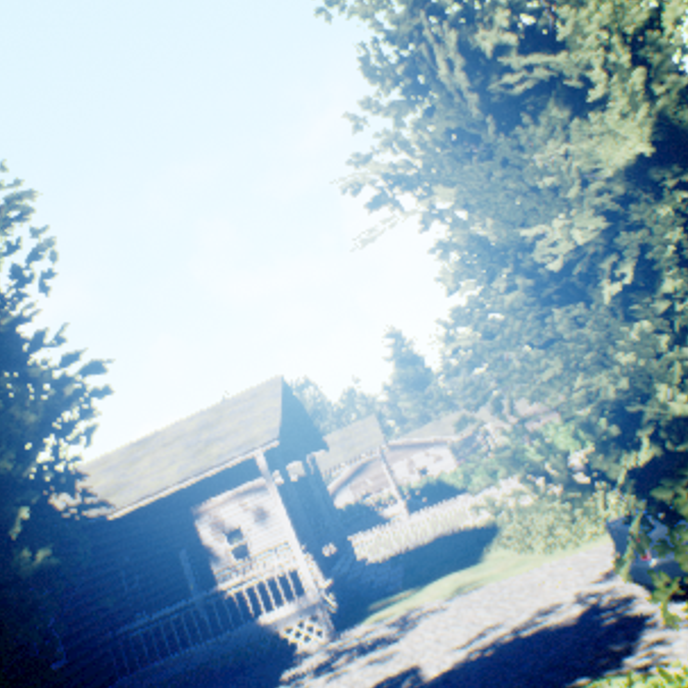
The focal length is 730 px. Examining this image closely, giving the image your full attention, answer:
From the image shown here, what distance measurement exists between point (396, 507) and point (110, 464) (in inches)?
1033

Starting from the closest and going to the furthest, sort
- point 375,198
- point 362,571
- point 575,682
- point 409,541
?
point 375,198
point 575,682
point 362,571
point 409,541

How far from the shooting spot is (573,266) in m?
6.18

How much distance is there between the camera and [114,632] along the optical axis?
1704cm

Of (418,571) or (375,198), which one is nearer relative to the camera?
(375,198)

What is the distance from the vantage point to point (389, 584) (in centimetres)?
2054

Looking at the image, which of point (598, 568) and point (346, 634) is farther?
point (346, 634)

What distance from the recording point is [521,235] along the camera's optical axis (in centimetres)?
594

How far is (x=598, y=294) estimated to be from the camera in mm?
5284

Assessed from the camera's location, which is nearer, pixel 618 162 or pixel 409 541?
pixel 618 162

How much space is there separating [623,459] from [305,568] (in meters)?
12.5

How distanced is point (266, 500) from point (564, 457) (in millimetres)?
30746

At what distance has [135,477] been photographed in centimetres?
1866

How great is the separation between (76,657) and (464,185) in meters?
14.1

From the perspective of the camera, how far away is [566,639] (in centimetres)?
1112

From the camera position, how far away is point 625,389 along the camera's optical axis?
5248mm

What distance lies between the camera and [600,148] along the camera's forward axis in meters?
5.05

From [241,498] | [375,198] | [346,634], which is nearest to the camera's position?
[375,198]

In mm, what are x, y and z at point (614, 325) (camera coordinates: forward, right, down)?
(4831, 1690, -150)

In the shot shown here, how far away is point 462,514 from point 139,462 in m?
18.1

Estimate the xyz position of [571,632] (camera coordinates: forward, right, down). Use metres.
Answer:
(11.38, 3.18, 4.05)

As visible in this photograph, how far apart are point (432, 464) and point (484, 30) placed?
5634 centimetres

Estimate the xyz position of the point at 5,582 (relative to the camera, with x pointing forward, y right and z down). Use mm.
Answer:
(5857, -2746, 1888)
